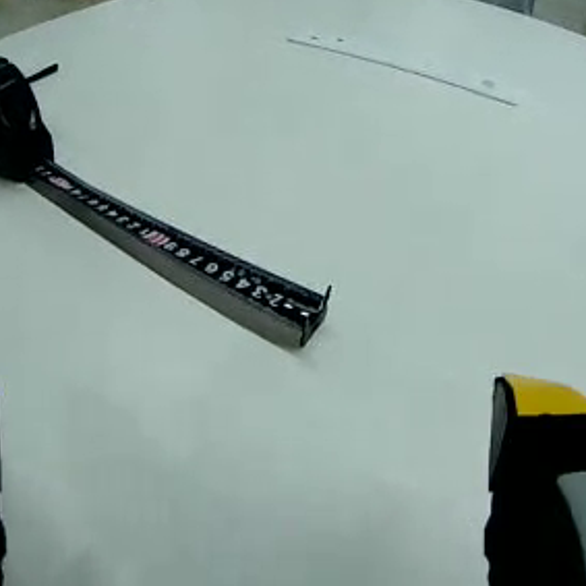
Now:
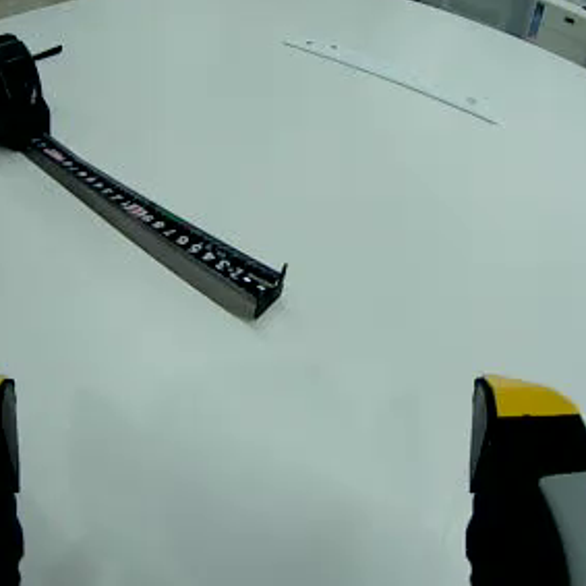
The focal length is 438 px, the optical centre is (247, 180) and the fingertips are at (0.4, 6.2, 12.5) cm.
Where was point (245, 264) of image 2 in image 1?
[284, 288]
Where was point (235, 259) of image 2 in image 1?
[272, 285]
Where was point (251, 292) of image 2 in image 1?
[294, 320]
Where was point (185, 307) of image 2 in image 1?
[219, 338]
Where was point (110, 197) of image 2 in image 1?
[127, 226]
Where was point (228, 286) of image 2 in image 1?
[269, 315]
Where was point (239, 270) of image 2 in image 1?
[278, 296]
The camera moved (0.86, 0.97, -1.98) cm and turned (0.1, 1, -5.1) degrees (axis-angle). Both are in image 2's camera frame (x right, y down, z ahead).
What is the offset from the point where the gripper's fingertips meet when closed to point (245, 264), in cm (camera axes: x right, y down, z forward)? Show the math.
In image 1: (284, 288)
Lens distortion: small
Corrected for the turn = (284, 288) rotated by (-0.1, -1, 5.1) degrees = (267, 291)
Parallax in y = 291 - 264 = 27 px
Pixels from centre = 291 - 180 = 111 px
Depth = (focal length × move down - pixels from centre × move ahead) / parallax = (438 × 0.97 - 111 × (-1.98)) / 27 = (424.86 - (-219.78)) / 27 = 644.64 / 27 = 23.9 cm
Right of the camera = (x - centre x) × depth / focal length = (245 - 247) × 23.9 / 438 = -0.1 cm
Down from the camera = (y - centre y) × depth / focal length = (264 - 180) × 23.9 / 438 = 4.6 cm
Offset = (right, down, depth) - fingertips = (-0.1, 4.6, 23.9) - (0.4, 6.2, 12.5) = (-0.5, -1.6, 11.4) cm
If I closed now, would that point be between the fingertips? no
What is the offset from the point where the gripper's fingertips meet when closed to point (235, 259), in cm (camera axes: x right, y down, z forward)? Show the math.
In image 1: (272, 285)
Lens distortion: small
Corrected for the turn = (272, 285) rotated by (-0.1, -1, 5.1) degrees = (255, 287)
Parallax in y = 287 - 259 = 28 px
Pixels from centre = 287 - 180 = 107 px
Depth = (focal length × move down - pixels from centre × move ahead) / parallax = (438 × 0.97 - 107 × (-1.98)) / 28 = (424.86 - (-211.86)) / 28 = 636.72 / 28 = 22.7 cm
Right of the camera = (x - centre x) × depth / focal length = (235 - 247) × 22.7 / 438 = -0.6 cm
Down from the camera = (y - centre y) × depth / focal length = (259 - 180) × 22.7 / 438 = 4.1 cm
Offset = (right, down, depth) - fingertips = (-0.6, 4.1, 22.7) - (0.4, 6.2, 12.5) = (-1.0, -2.1, 10.2) cm
If I closed now, would that point be between the fingertips? no
